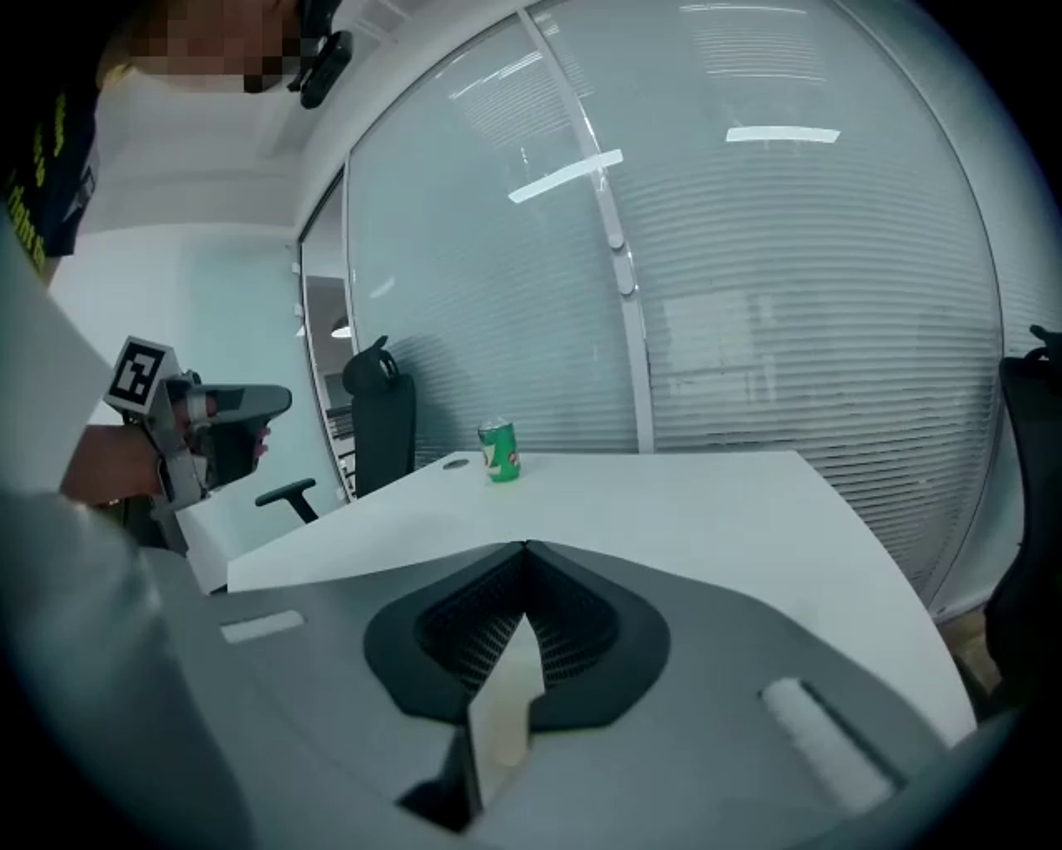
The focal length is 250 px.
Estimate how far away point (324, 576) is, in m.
0.237
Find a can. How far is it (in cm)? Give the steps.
Location: (496, 450)
Opposite edges: (494, 422), (505, 479)
Size in the image = √((505 − 494)² + (479 − 422)²) = 58 px
True size ≈ 10.8 cm
Distance from the camera = focal length × true size ÷ size in the image = 250 × 10.8 ÷ 58 = 46.6 cm
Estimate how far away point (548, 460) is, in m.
0.532
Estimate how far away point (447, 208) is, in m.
0.604
